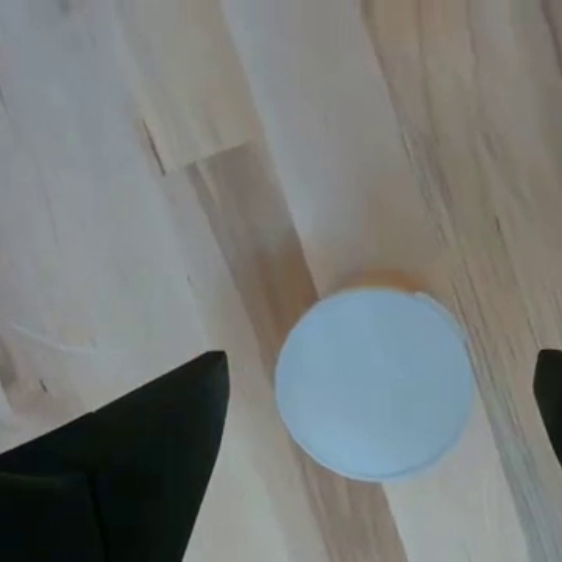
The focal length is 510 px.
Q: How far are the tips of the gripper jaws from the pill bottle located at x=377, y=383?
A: 0.4 centimetres
